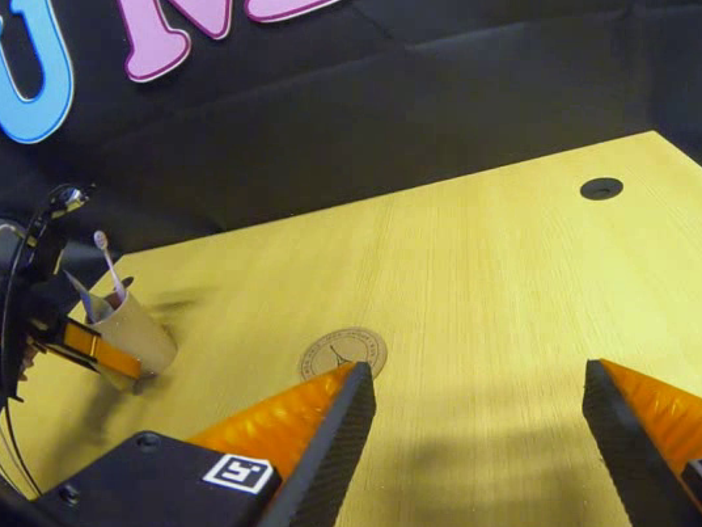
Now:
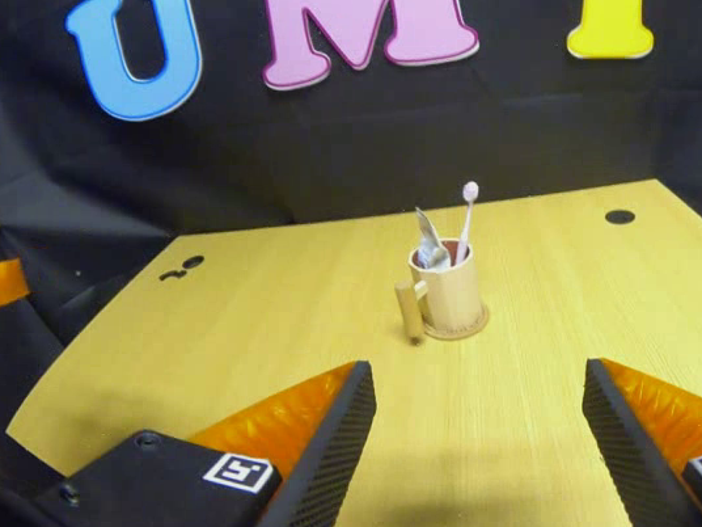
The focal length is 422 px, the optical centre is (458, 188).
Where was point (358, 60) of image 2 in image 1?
[217, 28]
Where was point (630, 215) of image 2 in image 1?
[616, 184]
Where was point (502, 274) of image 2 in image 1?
[418, 294]
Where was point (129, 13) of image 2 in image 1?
[9, 34]
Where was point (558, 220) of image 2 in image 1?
[517, 200]
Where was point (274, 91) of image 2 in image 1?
[140, 84]
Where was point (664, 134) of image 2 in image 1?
[655, 70]
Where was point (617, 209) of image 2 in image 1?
[598, 176]
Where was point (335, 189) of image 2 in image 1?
[243, 189]
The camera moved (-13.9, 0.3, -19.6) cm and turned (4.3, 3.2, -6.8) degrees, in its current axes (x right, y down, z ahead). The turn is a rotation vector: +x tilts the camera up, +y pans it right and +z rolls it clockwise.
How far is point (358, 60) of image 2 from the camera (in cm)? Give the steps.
Same point in image 1: (217, 28)
Lens distortion: too large to triangulate
Depth by eye ≈ 65.0 cm
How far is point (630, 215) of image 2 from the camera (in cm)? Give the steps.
Same point in image 1: (616, 184)
Lens distortion: too large to triangulate
Depth by eye ≈ 69.2 cm
